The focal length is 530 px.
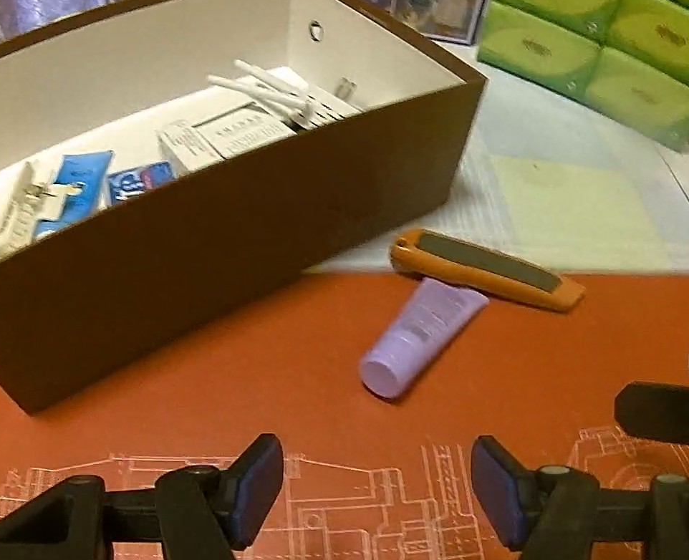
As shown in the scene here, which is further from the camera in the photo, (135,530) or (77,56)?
(77,56)

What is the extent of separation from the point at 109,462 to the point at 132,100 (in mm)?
322

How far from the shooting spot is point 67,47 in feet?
1.181

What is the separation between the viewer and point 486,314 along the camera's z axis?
1.162 feet

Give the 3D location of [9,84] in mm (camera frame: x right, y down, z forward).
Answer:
(-270, -160, 347)

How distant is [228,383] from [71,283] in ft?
0.370

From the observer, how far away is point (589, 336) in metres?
0.349

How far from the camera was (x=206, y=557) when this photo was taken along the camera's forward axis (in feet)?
0.225

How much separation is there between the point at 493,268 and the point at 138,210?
23.2 centimetres

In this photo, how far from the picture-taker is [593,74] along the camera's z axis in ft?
1.687

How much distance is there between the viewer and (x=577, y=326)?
35.4 cm

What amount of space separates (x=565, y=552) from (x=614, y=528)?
0.082 ft

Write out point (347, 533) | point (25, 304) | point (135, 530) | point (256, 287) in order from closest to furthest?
point (135, 530) → point (25, 304) → point (347, 533) → point (256, 287)

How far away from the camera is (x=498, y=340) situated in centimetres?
34.1

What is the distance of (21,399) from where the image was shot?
0.844 ft

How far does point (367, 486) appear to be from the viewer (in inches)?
10.69

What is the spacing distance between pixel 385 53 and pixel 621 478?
13.81 inches

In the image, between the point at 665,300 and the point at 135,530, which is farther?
the point at 665,300

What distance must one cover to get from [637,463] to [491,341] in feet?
0.420

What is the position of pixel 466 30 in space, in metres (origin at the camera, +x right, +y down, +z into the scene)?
(0.143, -0.305, 0.587)

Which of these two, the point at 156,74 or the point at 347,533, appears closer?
the point at 347,533

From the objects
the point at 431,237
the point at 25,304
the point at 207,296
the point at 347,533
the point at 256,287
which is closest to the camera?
the point at 25,304

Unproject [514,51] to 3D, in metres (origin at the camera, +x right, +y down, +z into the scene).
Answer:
(0.188, -0.262, 0.545)
